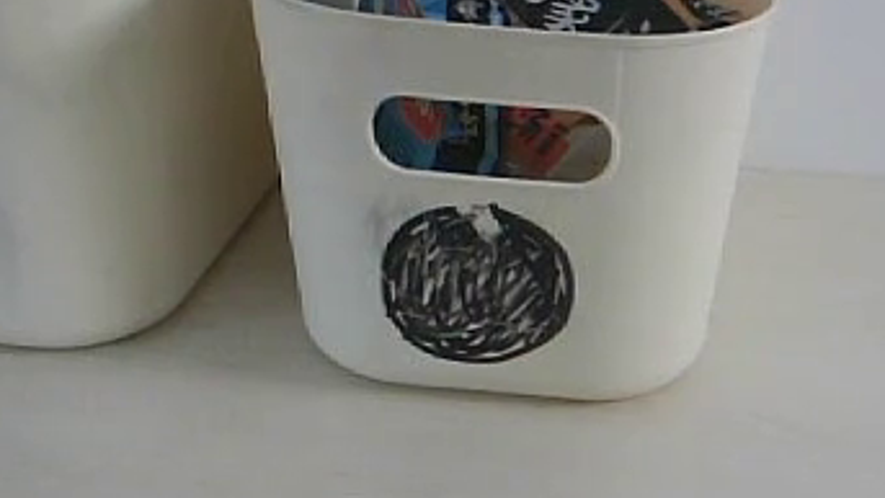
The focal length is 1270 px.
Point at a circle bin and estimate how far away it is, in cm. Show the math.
Position in the image: (615, 251)
Edges: (277, 135), (744, 135)
Span in the image = 744 - 277 = 467 px
Real span ≈ 15.6 cm
Depth = focal length × real span / span in the image = 1270 × 15.6 / 467 = 42.4 cm
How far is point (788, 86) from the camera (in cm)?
63.5
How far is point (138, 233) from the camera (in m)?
0.47
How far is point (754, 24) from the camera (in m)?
0.40
